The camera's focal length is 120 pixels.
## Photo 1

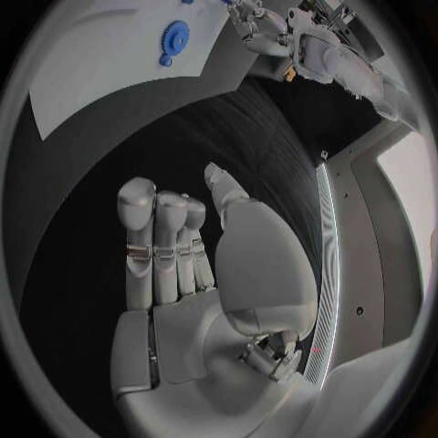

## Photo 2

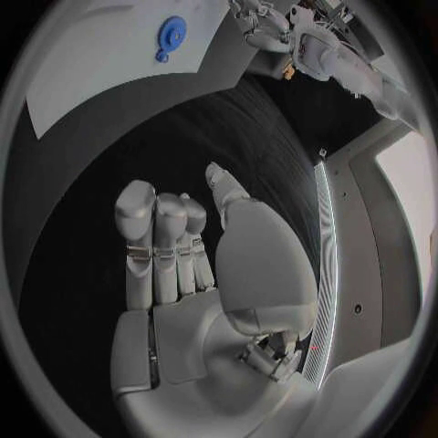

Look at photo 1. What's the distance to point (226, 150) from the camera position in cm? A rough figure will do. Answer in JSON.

{"answer_cm": 83}

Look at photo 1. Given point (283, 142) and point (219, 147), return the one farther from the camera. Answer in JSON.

{"answer": "point (283, 142)"}

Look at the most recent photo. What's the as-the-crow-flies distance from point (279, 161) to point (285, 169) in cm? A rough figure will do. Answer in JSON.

{"answer_cm": 13}

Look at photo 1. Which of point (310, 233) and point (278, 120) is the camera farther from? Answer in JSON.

{"answer": "point (278, 120)"}

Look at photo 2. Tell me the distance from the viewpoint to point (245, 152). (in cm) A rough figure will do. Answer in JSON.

{"answer_cm": 94}

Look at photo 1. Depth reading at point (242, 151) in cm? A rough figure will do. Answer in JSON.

{"answer_cm": 92}

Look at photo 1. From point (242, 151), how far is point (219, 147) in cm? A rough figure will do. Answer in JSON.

{"answer_cm": 22}

